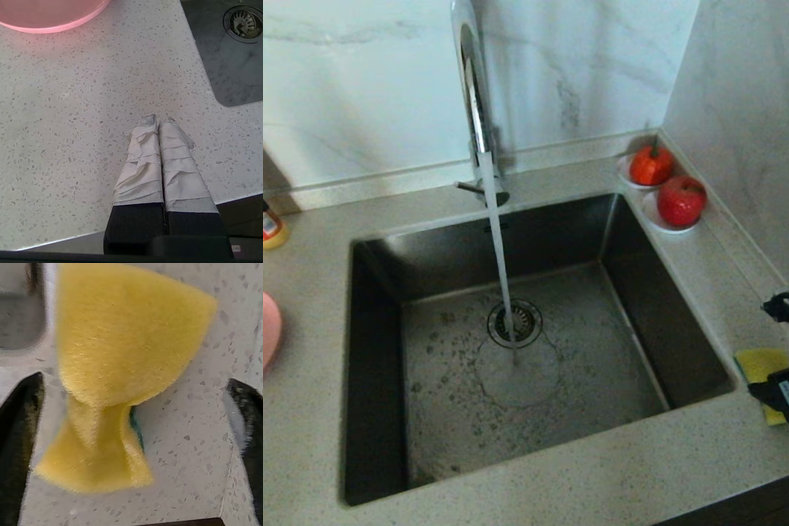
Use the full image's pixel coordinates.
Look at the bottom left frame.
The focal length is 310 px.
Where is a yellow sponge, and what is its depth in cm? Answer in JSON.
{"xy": [116, 370], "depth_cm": 13.9}
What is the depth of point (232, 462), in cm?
19.0
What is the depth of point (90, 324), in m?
0.13
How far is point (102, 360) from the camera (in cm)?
13.6
